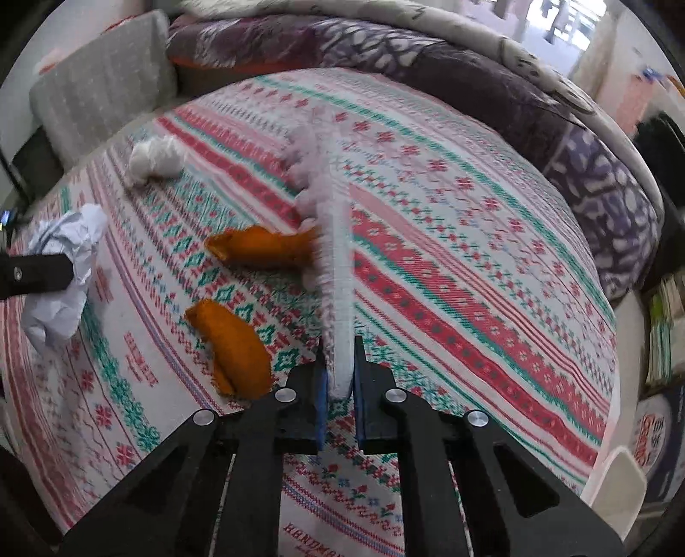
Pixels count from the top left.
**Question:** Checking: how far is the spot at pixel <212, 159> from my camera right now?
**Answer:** 198 mm

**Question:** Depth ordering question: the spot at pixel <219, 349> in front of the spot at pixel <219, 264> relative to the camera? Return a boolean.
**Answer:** True

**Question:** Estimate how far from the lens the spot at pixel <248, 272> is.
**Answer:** 150 mm

